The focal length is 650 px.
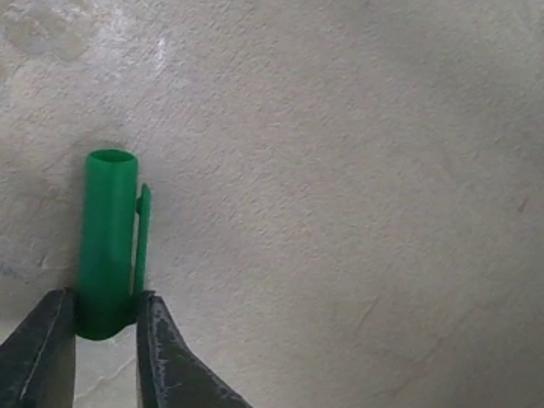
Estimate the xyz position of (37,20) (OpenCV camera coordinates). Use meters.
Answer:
(-0.046, -0.036, 0.120)

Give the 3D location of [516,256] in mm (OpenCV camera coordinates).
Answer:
(64, 14, 192)

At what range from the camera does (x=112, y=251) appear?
13.8 cm

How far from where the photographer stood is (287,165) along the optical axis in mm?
154

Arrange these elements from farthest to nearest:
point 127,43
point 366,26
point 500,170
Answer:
1. point 500,170
2. point 366,26
3. point 127,43

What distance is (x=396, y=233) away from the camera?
0.17 metres

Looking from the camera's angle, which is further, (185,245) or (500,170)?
(500,170)

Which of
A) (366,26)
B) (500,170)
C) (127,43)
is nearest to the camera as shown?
(127,43)

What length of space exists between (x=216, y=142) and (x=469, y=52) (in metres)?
0.06

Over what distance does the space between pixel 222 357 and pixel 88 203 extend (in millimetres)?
58

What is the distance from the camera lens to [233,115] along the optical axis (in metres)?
0.14

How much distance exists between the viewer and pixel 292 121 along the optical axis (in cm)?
15.0

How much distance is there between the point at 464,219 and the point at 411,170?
0.92 inches

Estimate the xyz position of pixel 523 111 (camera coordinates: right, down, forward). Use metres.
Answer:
(0.060, -0.023, 0.174)

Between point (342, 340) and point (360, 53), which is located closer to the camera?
point (360, 53)

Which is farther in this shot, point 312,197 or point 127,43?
point 312,197

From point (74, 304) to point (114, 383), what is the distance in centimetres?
2.7

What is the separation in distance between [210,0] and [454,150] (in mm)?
73

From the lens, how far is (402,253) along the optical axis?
0.18 m

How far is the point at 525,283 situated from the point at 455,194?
0.04 m

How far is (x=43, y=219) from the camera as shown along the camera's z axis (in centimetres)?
13.5

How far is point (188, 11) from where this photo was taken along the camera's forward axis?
5.18 inches

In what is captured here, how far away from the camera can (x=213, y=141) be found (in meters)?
0.14
